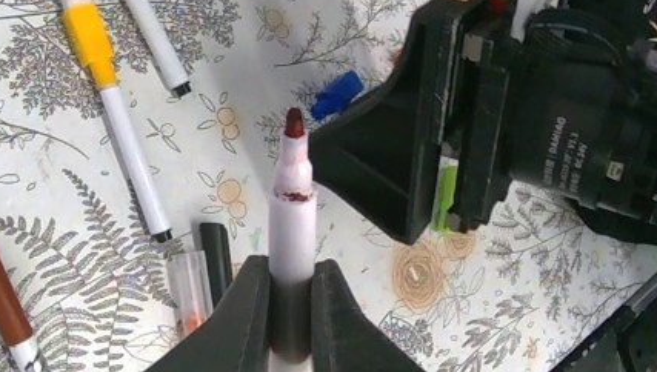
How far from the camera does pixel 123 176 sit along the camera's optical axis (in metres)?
0.29

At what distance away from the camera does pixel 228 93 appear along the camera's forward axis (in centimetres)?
32.3

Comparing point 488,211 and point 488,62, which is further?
point 488,211

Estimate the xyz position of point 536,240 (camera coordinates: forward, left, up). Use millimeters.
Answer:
(449, -138, -37)

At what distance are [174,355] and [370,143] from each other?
7.98 inches

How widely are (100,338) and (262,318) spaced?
0.652 feet

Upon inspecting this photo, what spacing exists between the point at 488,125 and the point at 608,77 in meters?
0.04

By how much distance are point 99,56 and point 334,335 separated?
0.22 m

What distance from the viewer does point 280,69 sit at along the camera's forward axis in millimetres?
342

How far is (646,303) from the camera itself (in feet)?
1.68

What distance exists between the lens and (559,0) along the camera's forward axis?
267 mm

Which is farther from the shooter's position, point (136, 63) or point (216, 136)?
point (216, 136)

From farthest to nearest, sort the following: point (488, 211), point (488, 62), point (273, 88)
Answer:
point (273, 88) > point (488, 211) > point (488, 62)

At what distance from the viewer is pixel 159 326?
0.29m

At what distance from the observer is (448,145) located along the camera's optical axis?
0.874 feet

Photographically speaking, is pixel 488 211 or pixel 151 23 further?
pixel 151 23

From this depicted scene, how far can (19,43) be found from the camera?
0.879 ft

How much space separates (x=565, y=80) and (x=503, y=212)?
0.20 m

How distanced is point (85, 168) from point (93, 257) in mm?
38

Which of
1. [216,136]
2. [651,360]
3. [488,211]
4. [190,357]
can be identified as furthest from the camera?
[651,360]

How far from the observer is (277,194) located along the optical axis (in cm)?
11.9

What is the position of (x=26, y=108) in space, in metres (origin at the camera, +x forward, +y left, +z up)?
(0.267, 0.124, 0.032)

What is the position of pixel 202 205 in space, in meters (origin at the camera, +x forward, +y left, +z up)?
(0.309, 0.060, -0.009)
